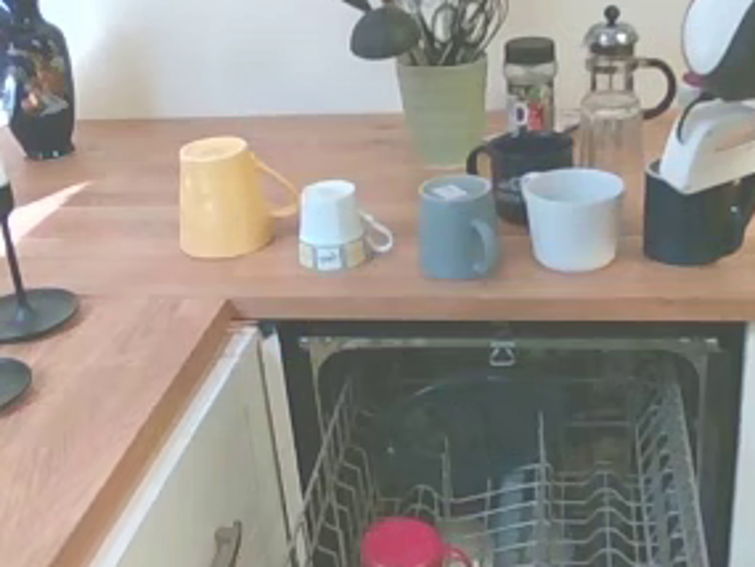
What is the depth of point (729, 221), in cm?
102.2
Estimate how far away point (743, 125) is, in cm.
93.8
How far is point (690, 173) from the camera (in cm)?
93.5
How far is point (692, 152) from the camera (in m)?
0.925
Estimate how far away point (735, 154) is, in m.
0.955
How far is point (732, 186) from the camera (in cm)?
99.3
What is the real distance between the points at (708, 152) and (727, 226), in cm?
12.1
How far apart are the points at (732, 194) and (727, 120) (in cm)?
10.2
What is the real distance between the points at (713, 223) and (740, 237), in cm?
3.2
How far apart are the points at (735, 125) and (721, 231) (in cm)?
14.0
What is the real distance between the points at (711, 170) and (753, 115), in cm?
6.1
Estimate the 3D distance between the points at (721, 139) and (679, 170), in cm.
4.6
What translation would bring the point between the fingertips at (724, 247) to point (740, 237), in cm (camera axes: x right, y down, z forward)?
1.1, -1.1, -1.4
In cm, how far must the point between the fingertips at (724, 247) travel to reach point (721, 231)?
3.3
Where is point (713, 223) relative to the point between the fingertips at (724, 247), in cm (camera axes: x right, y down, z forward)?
-1.7, -2.4, -2.1
